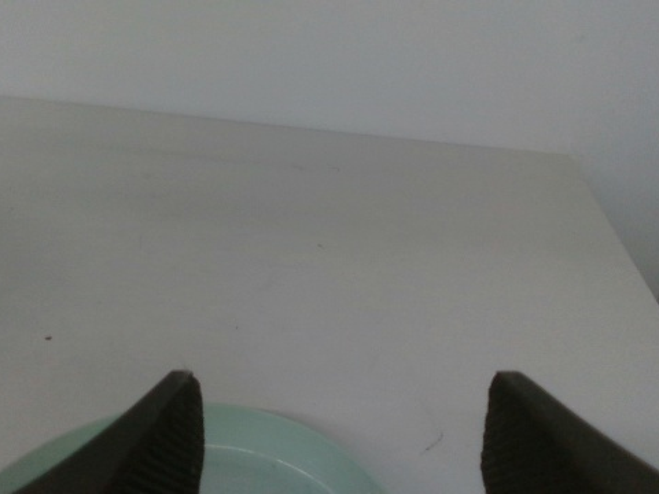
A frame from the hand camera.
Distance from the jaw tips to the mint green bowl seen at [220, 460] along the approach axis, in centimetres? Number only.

12.8

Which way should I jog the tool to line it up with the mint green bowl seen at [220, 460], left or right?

left

